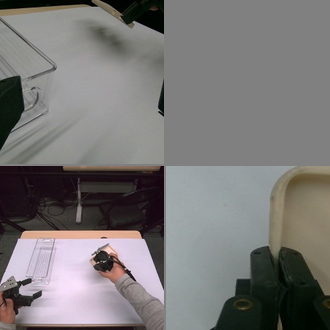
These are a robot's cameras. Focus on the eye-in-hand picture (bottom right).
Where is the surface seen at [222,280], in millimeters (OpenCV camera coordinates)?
(-20, 25, 182)

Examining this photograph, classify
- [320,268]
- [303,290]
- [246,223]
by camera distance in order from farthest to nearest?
[246,223], [320,268], [303,290]

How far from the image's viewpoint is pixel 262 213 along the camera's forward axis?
0.649ft

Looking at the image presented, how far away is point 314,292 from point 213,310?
125mm

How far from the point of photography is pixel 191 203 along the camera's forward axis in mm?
199

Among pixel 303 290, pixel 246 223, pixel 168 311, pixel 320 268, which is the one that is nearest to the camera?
pixel 303 290

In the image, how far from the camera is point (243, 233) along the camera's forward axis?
193mm

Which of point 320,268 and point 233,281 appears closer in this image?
point 320,268

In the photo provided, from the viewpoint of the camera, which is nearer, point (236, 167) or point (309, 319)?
point (309, 319)

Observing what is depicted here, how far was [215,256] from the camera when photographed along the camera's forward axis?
0.614 feet

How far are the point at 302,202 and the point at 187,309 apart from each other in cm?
12.4

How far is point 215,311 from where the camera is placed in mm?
176

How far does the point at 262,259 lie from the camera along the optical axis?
0.268 feet

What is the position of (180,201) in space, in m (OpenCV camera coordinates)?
(-0.056, -0.039, 0.199)

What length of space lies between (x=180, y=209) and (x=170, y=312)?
0.083m

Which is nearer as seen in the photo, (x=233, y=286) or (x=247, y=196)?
(x=233, y=286)

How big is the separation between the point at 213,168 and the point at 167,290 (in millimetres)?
109

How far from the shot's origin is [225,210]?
0.198 metres

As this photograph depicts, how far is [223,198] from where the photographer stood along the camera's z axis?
0.659ft

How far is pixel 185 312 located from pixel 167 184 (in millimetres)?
108

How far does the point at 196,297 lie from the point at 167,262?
3.5 centimetres

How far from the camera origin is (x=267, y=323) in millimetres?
67

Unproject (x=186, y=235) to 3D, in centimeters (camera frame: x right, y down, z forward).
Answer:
(-4.9, -1.0, 19.1)
